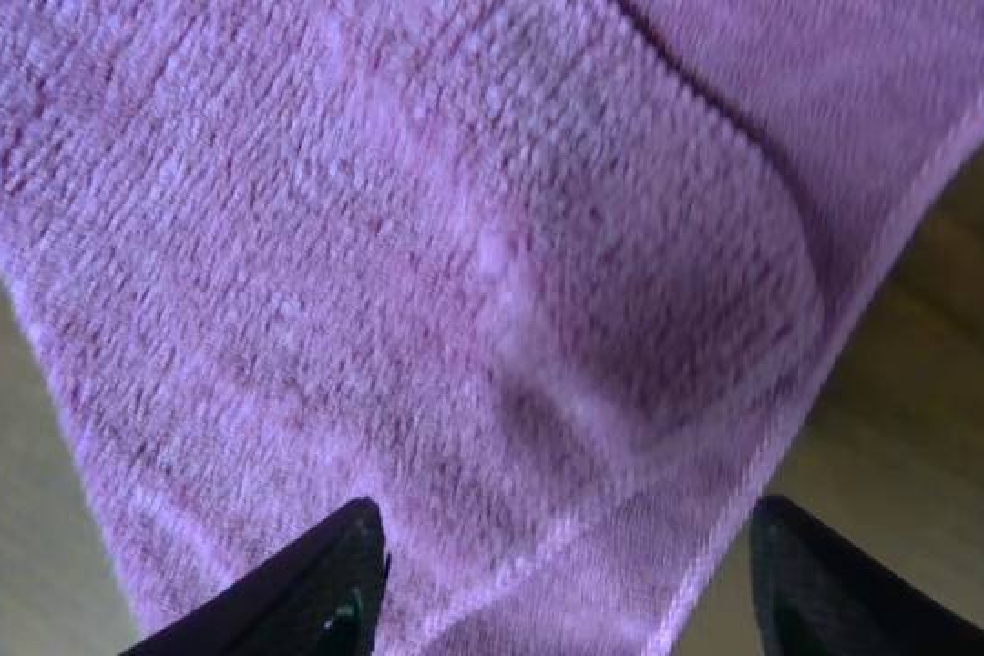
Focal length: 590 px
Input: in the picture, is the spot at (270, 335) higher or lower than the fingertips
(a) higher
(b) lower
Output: a
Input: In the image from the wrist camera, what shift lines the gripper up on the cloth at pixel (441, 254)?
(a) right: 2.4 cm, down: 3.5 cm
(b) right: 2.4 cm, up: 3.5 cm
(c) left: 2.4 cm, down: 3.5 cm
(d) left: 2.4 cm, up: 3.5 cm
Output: d
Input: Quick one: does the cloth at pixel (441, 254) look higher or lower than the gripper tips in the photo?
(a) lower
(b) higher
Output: b
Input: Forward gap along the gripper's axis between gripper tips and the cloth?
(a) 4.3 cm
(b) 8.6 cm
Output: a
